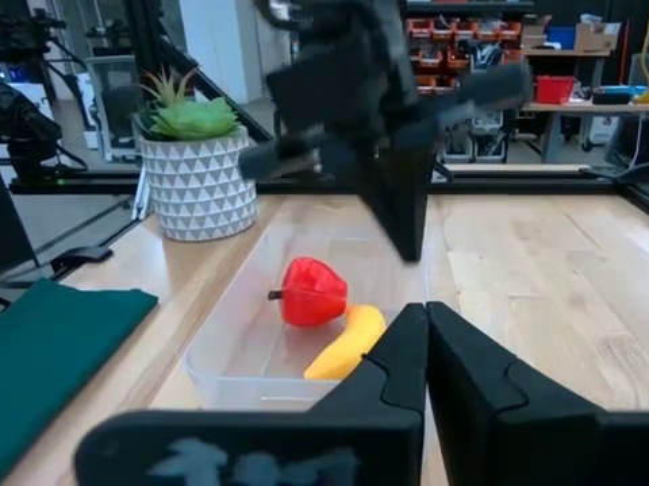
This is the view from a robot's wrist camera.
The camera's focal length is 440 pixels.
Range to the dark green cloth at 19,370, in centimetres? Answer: 32.3 cm, roughly.
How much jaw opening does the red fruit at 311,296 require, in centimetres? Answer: Best guess: 5.6 cm.
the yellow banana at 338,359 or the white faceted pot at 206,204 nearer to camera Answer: The yellow banana, I think.
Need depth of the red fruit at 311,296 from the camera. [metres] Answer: Roughly 0.363 m.
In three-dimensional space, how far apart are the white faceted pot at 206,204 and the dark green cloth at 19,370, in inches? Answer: Best guess: 10.5 in.
